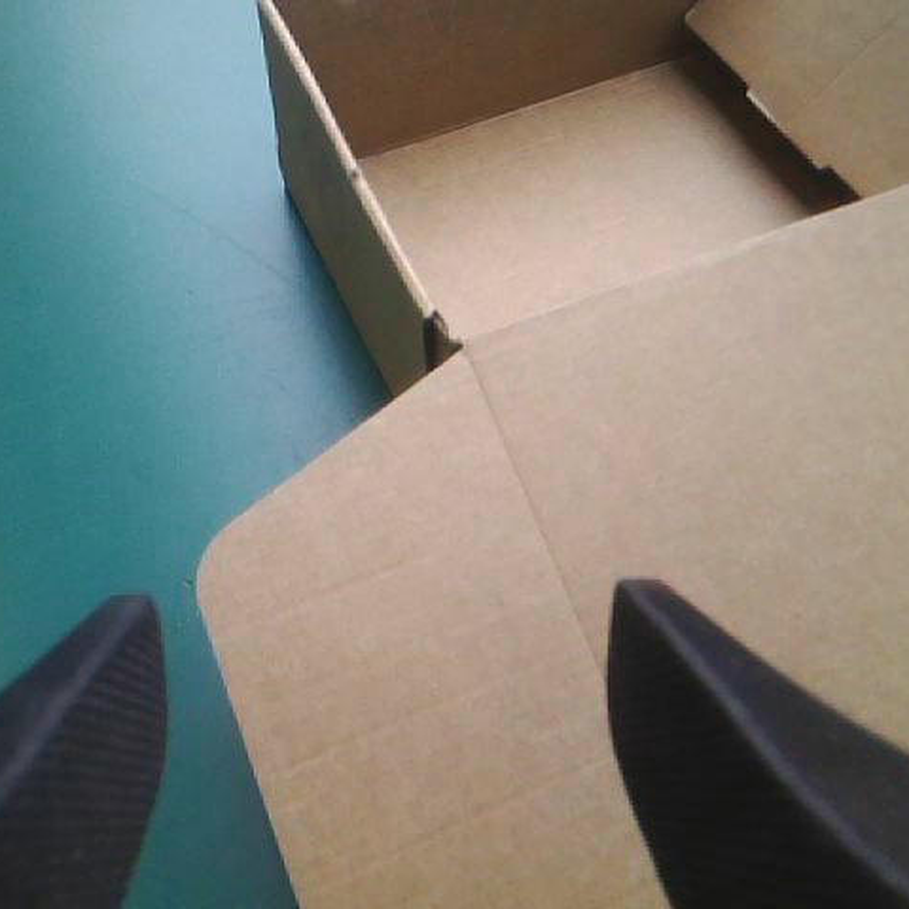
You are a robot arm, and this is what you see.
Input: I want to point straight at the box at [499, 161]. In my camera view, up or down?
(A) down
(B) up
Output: (B)
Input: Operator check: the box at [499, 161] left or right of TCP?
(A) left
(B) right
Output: (B)
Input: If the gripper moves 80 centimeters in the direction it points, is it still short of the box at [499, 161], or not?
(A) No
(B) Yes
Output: (A)
